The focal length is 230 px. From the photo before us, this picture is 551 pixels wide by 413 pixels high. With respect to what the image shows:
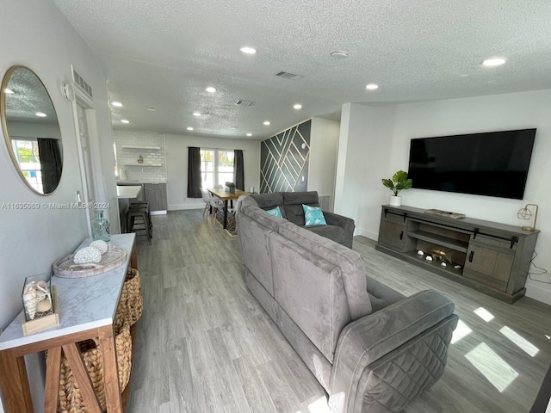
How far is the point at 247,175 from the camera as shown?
8.14 m

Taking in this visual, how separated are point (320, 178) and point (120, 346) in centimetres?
467

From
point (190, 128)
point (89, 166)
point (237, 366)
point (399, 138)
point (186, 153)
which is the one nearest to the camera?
point (237, 366)

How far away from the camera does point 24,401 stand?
861 millimetres

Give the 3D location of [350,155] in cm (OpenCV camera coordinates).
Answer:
(135, -92, 405)

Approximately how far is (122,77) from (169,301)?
2.71 meters

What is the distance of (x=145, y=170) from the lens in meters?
6.77

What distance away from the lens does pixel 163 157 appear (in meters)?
6.88

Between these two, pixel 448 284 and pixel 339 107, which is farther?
pixel 339 107

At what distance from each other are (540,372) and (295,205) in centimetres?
295

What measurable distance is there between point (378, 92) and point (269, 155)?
4.46m

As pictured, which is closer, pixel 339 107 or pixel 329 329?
pixel 329 329

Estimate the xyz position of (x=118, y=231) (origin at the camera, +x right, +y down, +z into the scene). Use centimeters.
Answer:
(-208, 32, 299)

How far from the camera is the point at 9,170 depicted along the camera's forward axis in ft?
3.28

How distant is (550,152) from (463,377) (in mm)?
2615

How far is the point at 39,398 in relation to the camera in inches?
42.3

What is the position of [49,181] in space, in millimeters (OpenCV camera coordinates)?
(-1323, -144, 1322)

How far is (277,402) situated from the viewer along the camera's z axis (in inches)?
53.7

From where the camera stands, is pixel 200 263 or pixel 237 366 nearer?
pixel 237 366

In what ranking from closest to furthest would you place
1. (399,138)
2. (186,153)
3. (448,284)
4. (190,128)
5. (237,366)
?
(237,366)
(448,284)
(399,138)
(190,128)
(186,153)

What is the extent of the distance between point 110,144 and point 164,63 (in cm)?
132

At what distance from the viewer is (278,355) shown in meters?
1.70

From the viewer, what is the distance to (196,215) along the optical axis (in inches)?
251
